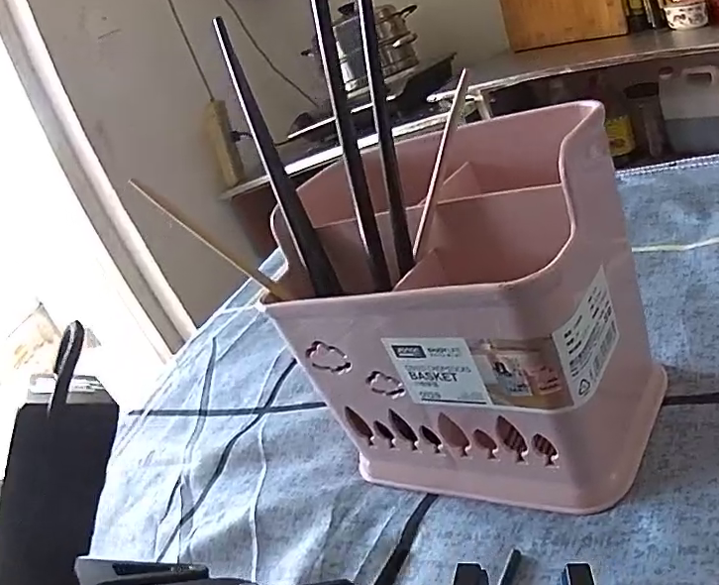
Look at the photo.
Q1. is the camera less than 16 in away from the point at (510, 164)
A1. yes

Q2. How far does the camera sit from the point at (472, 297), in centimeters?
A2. about 19.3 cm

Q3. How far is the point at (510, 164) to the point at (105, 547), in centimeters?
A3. about 34.5 cm

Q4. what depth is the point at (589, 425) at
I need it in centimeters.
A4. about 20.8 cm

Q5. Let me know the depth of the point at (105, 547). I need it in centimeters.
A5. about 36.7 cm

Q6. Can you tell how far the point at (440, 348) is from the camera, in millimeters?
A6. about 217 mm

